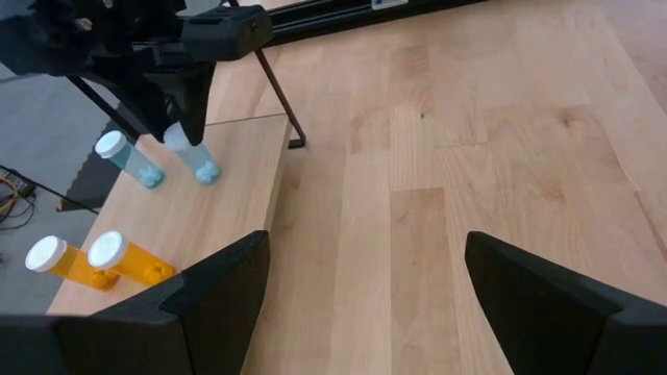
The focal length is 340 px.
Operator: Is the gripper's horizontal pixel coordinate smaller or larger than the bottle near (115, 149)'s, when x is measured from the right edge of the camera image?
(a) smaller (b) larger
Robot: a
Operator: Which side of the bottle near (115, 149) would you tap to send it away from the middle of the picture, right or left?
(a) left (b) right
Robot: b
